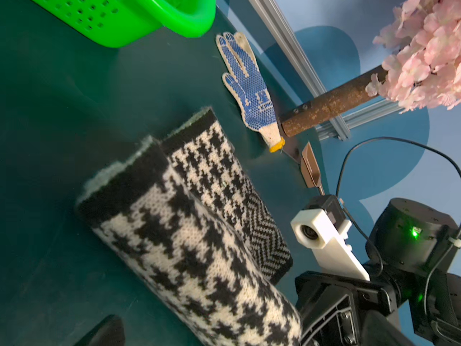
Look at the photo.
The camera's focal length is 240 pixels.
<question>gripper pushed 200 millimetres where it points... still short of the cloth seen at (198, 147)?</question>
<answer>No.</answer>
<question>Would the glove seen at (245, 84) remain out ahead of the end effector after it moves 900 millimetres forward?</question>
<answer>No.</answer>
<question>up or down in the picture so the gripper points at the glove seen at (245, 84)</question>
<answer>Up.</answer>
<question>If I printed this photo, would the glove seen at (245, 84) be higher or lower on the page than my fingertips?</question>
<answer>Higher.</answer>
